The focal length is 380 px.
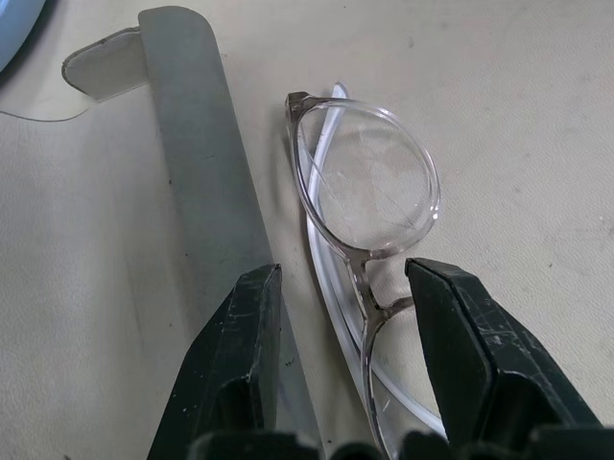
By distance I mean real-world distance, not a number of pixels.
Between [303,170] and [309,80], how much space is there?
0.112 ft

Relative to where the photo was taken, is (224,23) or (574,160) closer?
(574,160)

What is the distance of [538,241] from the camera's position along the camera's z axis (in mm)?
113

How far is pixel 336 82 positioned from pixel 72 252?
0.382 ft

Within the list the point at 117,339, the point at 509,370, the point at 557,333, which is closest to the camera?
the point at 509,370

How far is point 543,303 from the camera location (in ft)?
0.364

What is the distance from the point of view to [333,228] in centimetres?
12.5

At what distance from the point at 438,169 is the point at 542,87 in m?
0.042

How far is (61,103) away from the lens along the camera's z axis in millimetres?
157

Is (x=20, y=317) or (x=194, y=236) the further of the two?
(x=20, y=317)

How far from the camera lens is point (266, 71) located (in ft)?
0.456

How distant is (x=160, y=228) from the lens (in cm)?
13.7

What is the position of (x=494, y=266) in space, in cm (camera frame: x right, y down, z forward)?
(5.7, 0.9, 11.5)

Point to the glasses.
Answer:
[369,183]

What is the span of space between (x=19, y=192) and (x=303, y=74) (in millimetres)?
121

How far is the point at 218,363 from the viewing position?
6.6cm

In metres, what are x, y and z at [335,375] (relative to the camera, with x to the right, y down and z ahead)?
(0.009, 0.043, 0.117)

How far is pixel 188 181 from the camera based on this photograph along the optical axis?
0.116 metres
